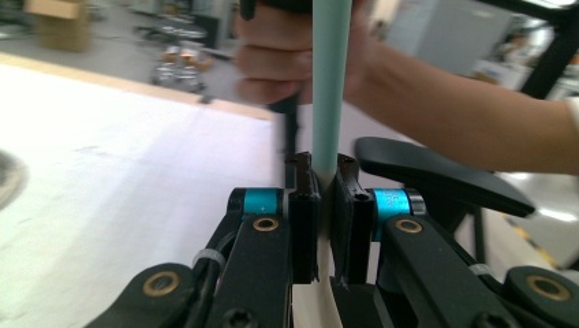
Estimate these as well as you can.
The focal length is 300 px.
how far away is the surface at x=484, y=119 from the camera in this shot
28.2 cm.

Where in the image can you see the thin pale green utensil handle?
x=331, y=82

Depth of the surface at x=408, y=161 from the viewer?
38.2 cm.

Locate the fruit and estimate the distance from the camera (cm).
I'd need a view that shows the fruit, and this one doesn't.

